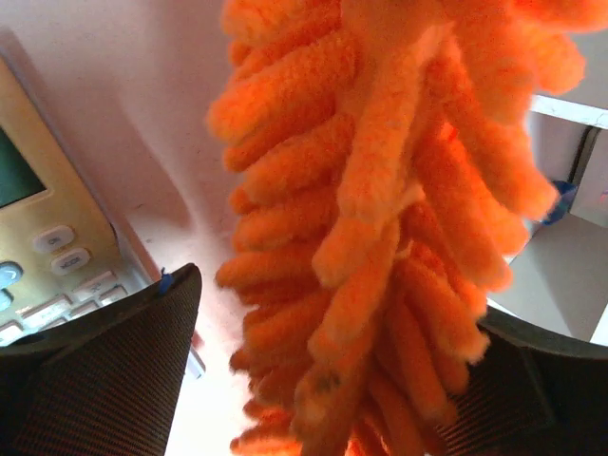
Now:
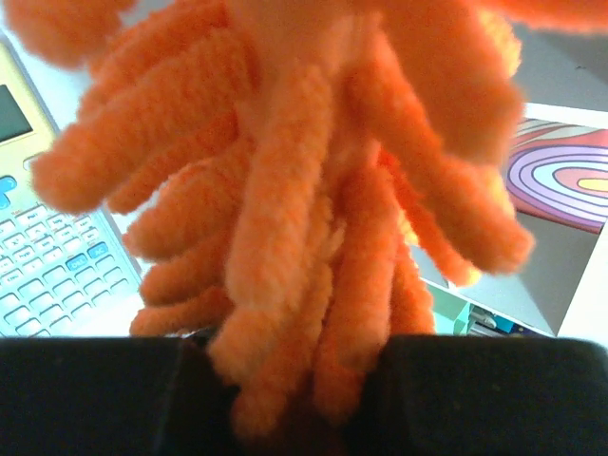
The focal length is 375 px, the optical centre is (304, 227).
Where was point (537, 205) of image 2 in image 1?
out of view
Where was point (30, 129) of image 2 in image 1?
[44, 188]
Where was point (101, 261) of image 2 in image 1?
hidden
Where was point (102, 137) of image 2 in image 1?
moved
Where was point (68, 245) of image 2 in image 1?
hidden
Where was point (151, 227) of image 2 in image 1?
moved
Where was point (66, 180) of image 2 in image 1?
moved
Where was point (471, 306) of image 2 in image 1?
hidden
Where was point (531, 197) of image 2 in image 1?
out of view
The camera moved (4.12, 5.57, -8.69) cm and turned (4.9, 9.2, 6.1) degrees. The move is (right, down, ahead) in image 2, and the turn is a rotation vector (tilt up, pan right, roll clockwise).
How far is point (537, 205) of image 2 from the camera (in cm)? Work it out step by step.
Same point in image 1: out of view, so can't triangulate
Depth by eye ≈ 74.9 cm
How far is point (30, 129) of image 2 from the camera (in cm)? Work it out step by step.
Same point in image 1: (44, 188)
Lens distortion: small
With the camera's turn undone = (44, 188) rotated by (-4.9, -9.2, -6.1) degrees = (-58, 252)
Disparity in y = 252 - 129 = 123 px
Pixels from centre = 252 - 227 = 25 px
Depth = (focal length · move down - pixels from centre · move ahead) / disparity = (375 · 5.57 - 25 · (-8.69)) / 123 = (2088.75 - (-217.25)) / 123 = 2306 / 123 = 18.7 cm
